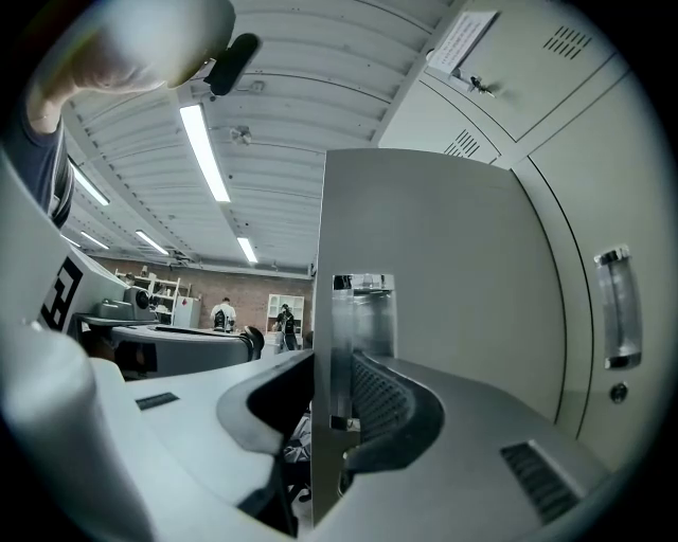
### Say the depth of the spot at pixel column 263, row 132. Use a full sentence.
Looking through the camera, the spot at pixel column 263, row 132 is about 122 centimetres away.

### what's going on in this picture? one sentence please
a gripper is closing around the handle of an open grey metal cabinet door, in a big room with strip lights on the ceiling and a couple of people in the background.

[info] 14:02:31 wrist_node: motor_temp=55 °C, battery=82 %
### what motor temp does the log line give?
the motor temp in the log is 55 °c.

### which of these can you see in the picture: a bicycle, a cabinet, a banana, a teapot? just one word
cabinet

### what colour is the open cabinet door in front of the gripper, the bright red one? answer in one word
grey

### What is the direct line distance between the door at column 425, row 264 and the spot at pixel column 246, row 319? Use a full sentence.
The segment joining the door at column 425, row 264 and the spot at pixel column 246, row 319 has a length of 498 centimetres.

